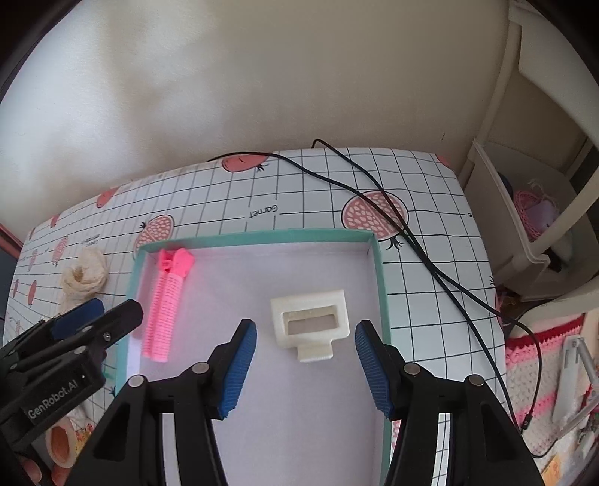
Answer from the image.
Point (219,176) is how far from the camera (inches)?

10.8 inches

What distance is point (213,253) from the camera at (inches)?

8.3 inches

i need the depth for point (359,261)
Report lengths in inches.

8.1 inches

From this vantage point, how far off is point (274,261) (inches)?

8.3 inches

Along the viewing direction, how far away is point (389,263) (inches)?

8.2 inches

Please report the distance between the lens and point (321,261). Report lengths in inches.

8.2 inches

